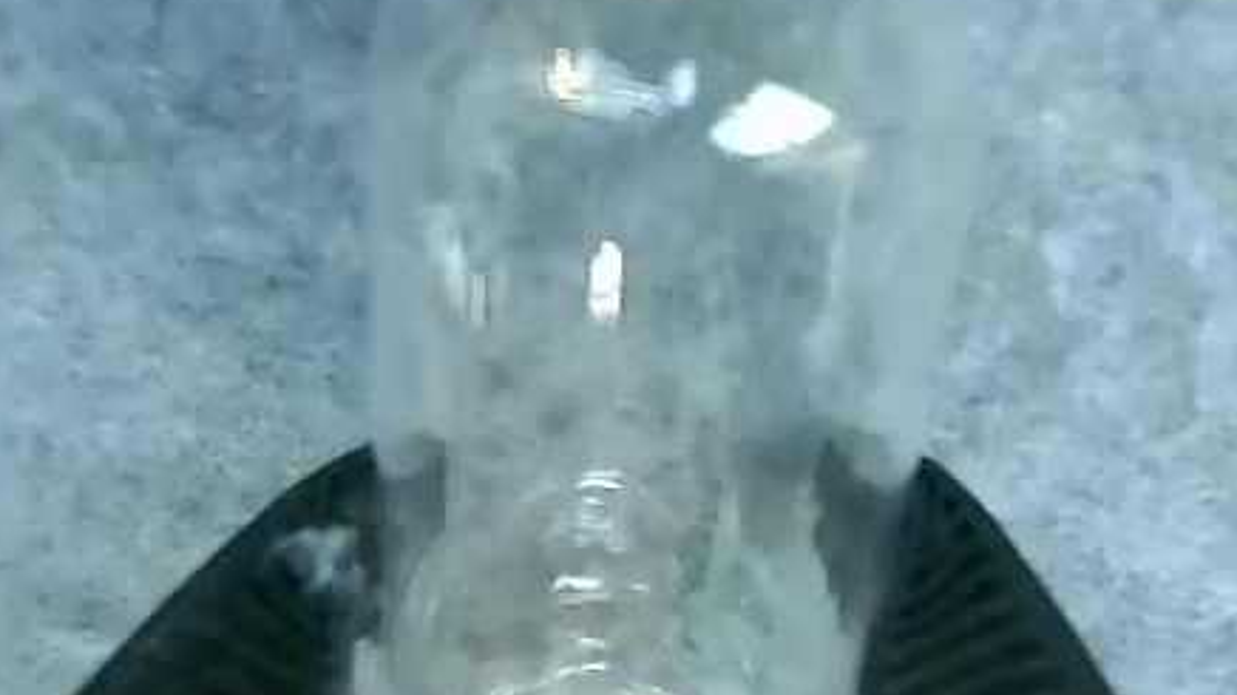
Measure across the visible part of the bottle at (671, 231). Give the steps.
True size ≈ 5.2 cm
Opposite edges: (373, 231), (960, 231)
Size in the image = 960 − 373 = 587 px
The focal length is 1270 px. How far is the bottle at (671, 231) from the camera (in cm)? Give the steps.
Distance = focal length × true size ÷ size in the image = 1270 × 5.2 ÷ 587 = 11.3 cm
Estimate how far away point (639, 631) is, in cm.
12.3
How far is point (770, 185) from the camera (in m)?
0.10
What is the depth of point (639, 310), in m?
0.11
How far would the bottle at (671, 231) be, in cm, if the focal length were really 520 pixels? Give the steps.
Distance = focal length × true size ÷ size in the image = 520 × 5.2 ÷ 587 = 4.6 cm
